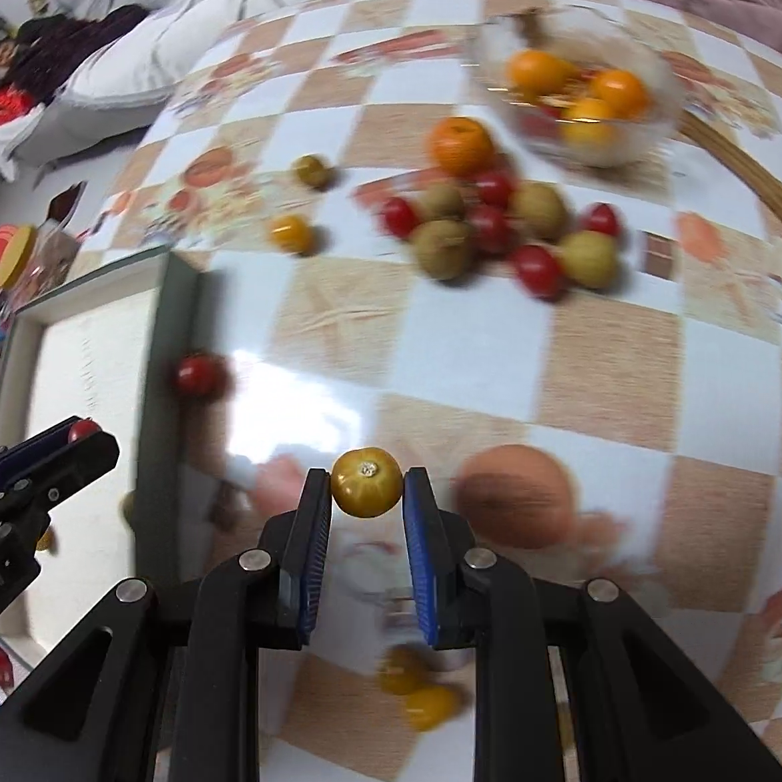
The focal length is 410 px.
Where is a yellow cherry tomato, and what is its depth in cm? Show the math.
Pixel: (365, 478)
Opposite edges: (358, 449), (375, 516)
Apparent span = sqrt((375 - 358)**2 + (516 - 449)**2) = 69 px
Physical span ~ 2.1 cm
Distance = focal length * physical span / apparent span = 410 * 2.1 / 69 = 12.5 cm
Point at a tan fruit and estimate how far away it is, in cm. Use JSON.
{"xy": [587, 255], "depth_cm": 14.7}
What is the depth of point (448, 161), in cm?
18.0
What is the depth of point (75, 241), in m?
0.508
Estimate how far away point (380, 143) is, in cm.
22.3
